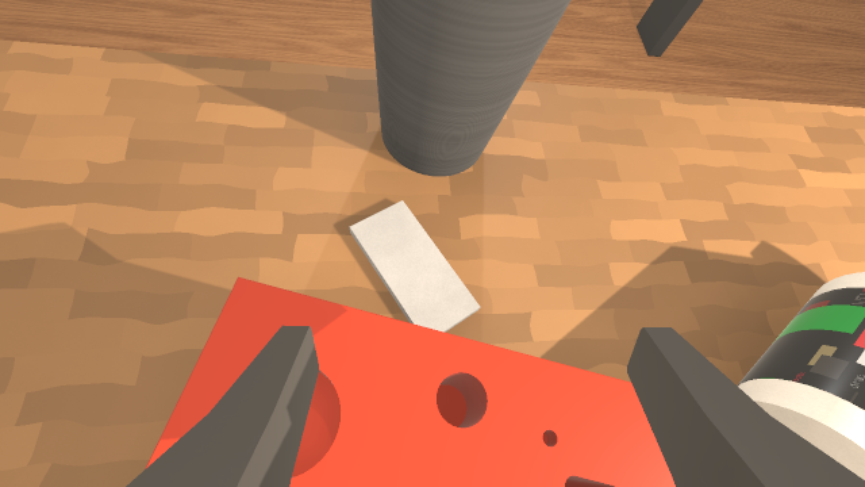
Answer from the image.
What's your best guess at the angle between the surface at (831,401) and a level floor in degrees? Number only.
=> 40
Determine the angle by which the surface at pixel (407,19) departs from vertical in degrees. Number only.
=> 5
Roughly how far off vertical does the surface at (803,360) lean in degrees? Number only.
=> 23
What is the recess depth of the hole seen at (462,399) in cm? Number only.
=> 3
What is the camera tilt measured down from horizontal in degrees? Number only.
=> 63
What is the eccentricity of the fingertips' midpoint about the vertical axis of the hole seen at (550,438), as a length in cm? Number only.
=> 4
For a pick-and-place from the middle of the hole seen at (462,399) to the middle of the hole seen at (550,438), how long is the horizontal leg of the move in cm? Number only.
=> 3
